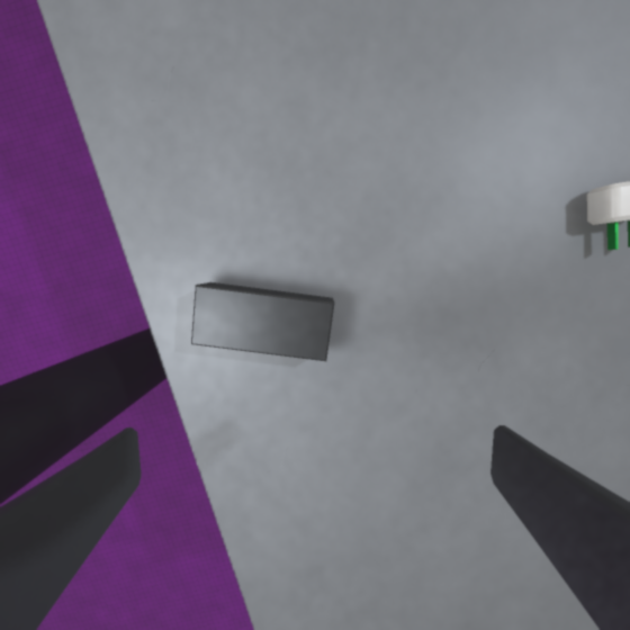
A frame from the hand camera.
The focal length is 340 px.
What's the camera depth reading for point <306, 568>, in inches? Answer: 10.5 inches
Distance from camera to point <182, 110>: does it exceed 20 inches? Answer: no
how far away is the block @ <262, 321> from the camera in this shot
[inches] Answer: 8.1 inches
What's the range from the camera to the plug @ <610, 209>, in inches? Answer: 8.0 inches
Would you say point <520, 136> is behind point <171, 435>, depth-wise, from the camera's view? Answer: no
Need the farther of point <321, 336> and point <231, 381> from the camera. Answer: point <231, 381>
Estimate the distance from the camera to point <600, 218>. [inches] Answer: 8.3 inches
need distance the plug @ <610, 209> to the block @ <262, 321>
[inches] Answer: 8.6 inches
